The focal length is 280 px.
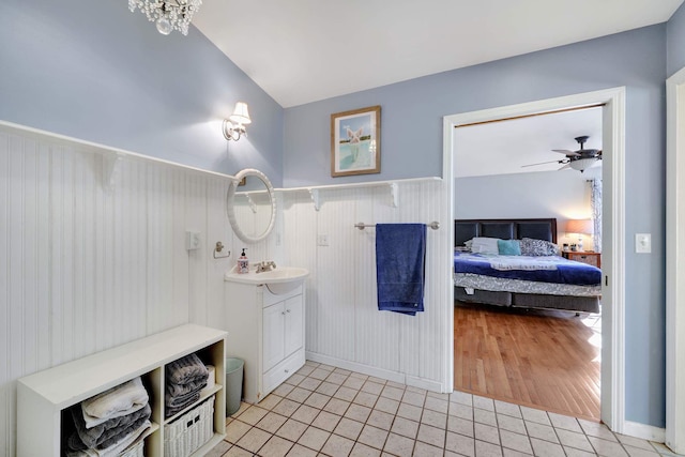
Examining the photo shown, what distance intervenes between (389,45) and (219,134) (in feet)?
4.53

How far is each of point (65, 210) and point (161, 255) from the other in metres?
0.50

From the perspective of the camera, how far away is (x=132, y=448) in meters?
1.21

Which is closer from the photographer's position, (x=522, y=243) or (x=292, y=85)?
(x=292, y=85)

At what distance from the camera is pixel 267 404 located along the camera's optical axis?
1932mm

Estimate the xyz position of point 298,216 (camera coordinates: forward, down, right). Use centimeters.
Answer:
(263, -11, -42)

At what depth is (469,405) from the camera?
6.37 feet

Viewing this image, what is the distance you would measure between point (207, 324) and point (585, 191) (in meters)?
7.06

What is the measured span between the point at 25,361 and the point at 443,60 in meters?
2.87

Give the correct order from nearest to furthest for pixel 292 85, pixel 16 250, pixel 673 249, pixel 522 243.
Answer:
pixel 16 250
pixel 673 249
pixel 292 85
pixel 522 243

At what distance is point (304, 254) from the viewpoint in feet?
8.55

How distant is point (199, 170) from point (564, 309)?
182 inches

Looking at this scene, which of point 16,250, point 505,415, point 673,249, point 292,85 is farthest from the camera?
point 292,85

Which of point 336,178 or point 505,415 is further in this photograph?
point 336,178

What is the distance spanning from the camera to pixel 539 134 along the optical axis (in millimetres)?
3867

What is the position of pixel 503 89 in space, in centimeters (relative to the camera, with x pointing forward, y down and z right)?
(193, -98, 113)

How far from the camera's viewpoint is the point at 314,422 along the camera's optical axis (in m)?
1.75

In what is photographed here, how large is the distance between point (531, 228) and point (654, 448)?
4.77 metres

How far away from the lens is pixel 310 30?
1.88 m

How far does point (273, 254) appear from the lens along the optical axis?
8.32 ft

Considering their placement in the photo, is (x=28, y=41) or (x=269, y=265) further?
(x=269, y=265)

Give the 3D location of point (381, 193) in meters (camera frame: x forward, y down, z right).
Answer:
(2.28, -0.29, 0.32)

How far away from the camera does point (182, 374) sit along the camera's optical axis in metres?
1.43
